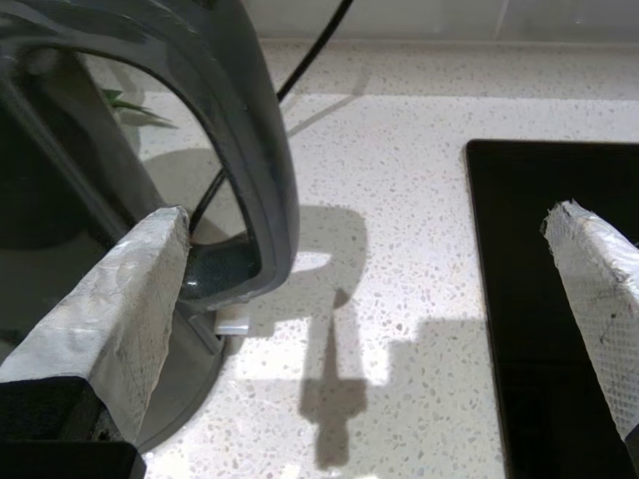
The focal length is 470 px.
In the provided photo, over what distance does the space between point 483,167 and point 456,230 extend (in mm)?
61

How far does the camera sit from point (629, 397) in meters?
0.08

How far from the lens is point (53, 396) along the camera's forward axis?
7.0cm

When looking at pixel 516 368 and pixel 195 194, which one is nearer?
pixel 516 368

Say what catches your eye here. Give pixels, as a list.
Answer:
- handle (253, 158)

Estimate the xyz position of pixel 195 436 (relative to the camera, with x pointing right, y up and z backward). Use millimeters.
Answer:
(-68, -109, -258)

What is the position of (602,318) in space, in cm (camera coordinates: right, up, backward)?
(5.8, -1.6, -9.3)

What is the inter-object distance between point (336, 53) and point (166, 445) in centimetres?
30.4

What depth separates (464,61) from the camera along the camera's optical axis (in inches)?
14.80

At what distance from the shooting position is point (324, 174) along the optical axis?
0.35 metres

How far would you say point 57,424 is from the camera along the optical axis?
0.217 feet

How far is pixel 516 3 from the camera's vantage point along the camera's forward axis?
338mm

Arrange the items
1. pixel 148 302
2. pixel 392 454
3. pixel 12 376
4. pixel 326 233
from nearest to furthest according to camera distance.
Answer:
pixel 12 376 < pixel 148 302 < pixel 392 454 < pixel 326 233

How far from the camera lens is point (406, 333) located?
0.29 m

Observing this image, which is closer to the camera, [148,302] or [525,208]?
[148,302]

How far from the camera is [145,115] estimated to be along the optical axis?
0.39 m

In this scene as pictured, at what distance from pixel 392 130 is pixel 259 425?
0.24m

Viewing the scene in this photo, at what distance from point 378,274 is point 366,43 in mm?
189
